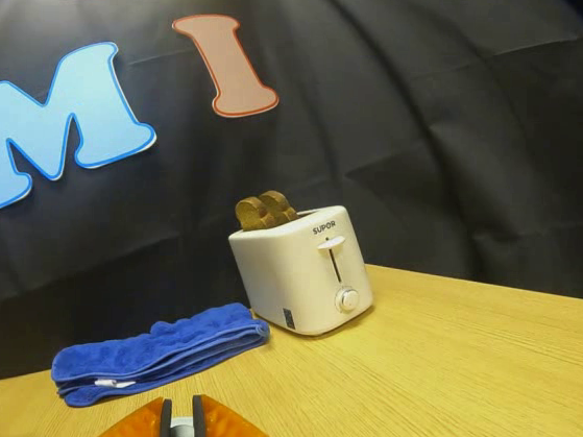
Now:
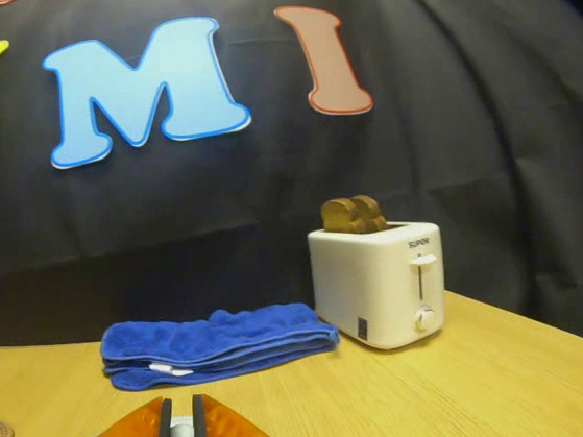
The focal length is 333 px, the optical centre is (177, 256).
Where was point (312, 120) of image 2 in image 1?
[219, 125]
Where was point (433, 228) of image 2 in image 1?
[339, 211]
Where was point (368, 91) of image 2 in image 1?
[272, 87]
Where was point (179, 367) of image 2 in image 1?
[122, 380]
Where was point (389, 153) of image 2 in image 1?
[301, 145]
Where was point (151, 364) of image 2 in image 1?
[97, 380]
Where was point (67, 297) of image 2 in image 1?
[17, 330]
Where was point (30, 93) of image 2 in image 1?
out of view
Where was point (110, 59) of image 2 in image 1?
[20, 98]
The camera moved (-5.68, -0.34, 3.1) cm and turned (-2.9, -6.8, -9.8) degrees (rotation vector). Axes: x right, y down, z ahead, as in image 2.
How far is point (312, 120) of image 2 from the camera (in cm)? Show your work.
Same point in image 1: (219, 125)
Lens distortion: too large to triangulate
Estimated depth ≈ 56.2 cm
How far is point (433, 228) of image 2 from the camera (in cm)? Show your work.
Same point in image 1: (339, 211)
Lens distortion: too large to triangulate
Estimated depth ≈ 31.8 cm
